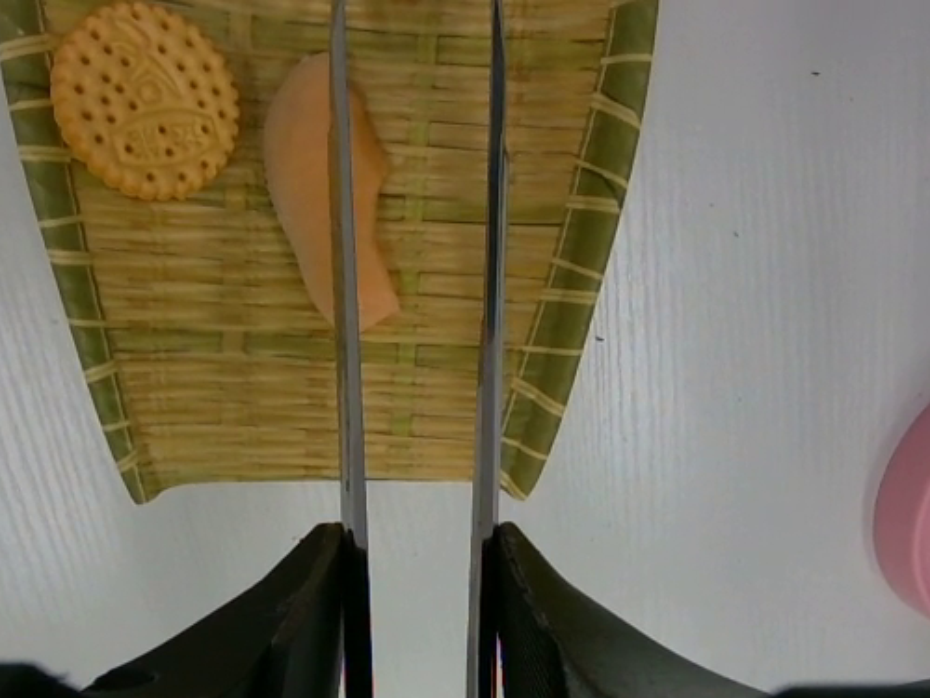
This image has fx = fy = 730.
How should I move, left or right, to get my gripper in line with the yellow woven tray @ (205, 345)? Left.
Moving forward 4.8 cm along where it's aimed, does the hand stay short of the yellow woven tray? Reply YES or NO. YES.
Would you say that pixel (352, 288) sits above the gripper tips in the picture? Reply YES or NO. YES.
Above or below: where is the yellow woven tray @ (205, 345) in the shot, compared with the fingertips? Above.
